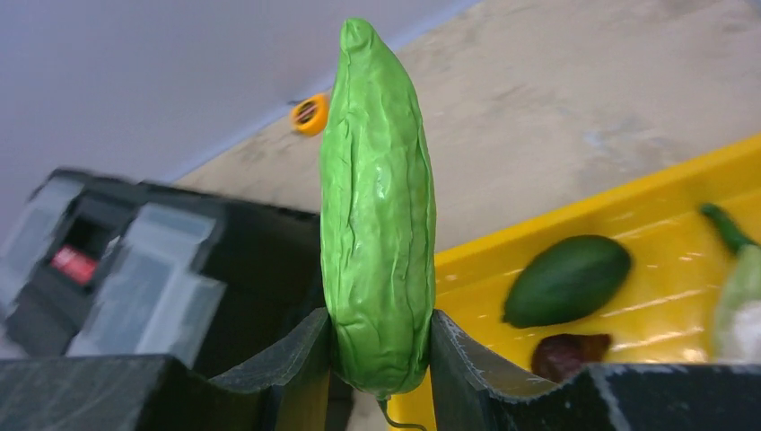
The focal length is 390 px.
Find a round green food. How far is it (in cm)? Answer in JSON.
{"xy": [572, 278], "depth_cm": 26.8}
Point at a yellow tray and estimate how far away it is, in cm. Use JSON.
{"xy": [653, 318], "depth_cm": 28.0}
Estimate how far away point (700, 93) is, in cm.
32.0
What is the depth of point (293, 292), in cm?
28.2
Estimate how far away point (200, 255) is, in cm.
24.1
